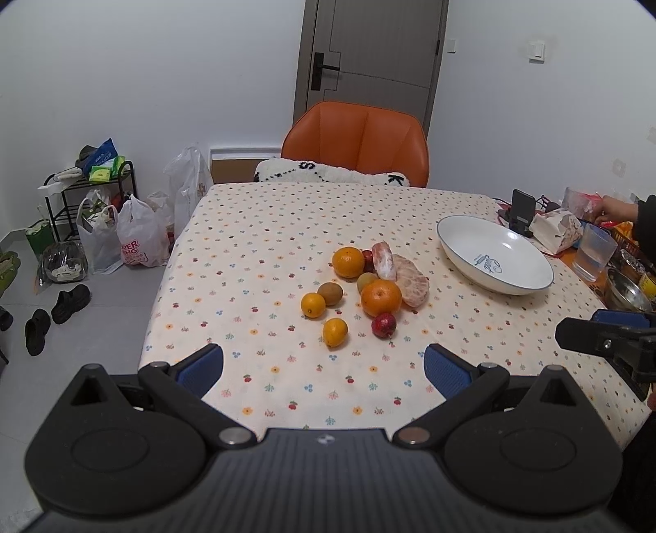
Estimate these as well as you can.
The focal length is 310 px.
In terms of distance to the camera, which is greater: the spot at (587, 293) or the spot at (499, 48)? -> The spot at (499, 48).
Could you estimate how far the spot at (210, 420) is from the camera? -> 6.4 cm.
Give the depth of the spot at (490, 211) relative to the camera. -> 66.8 cm.
